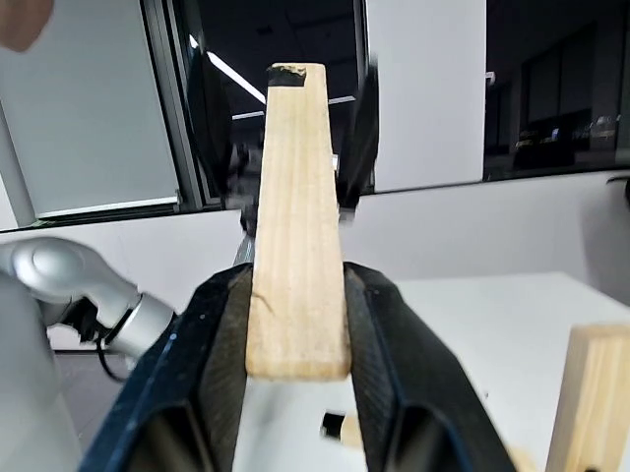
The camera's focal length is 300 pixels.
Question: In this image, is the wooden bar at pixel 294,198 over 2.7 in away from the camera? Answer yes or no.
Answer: Yes.

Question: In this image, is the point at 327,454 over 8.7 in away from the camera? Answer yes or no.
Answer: Yes.

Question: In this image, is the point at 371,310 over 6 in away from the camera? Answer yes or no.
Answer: No.

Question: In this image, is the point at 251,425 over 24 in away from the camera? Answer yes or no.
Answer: No.

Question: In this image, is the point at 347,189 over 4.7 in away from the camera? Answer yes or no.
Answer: Yes.

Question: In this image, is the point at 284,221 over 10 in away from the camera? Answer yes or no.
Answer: No.

